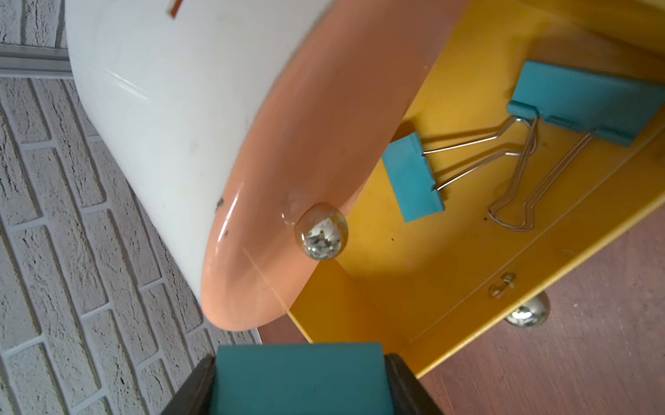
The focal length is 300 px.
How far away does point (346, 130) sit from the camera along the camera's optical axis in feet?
0.358

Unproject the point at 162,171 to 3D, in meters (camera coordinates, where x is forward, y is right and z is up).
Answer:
(0.121, -0.073, 0.014)

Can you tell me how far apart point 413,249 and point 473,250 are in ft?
0.130

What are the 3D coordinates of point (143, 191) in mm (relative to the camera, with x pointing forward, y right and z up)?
(143, -97, 8)

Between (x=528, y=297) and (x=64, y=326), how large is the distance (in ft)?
1.920

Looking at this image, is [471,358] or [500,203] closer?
[500,203]

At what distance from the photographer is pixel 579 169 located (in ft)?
0.531

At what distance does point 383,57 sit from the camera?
0.097 m

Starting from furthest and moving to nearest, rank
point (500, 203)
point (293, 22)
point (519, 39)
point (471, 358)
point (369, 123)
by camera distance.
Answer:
point (471, 358) → point (500, 203) → point (519, 39) → point (369, 123) → point (293, 22)

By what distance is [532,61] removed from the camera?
0.155 meters

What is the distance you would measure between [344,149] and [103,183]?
0.584 metres

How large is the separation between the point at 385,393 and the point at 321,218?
2.61 inches

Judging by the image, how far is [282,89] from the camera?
83 millimetres

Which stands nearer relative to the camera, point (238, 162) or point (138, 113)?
point (238, 162)

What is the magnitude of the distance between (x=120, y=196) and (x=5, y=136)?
181 mm

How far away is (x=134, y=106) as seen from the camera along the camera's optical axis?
0.125 meters

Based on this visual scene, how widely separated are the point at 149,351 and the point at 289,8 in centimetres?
58.9

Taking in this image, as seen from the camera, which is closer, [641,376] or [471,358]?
[641,376]

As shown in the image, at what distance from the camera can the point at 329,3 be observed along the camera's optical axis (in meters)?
0.078

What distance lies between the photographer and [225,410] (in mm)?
70

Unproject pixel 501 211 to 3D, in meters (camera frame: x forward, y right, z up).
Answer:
(0.187, 0.098, -0.002)

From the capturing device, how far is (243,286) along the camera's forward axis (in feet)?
0.434

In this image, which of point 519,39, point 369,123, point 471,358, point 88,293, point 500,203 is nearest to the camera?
point 369,123
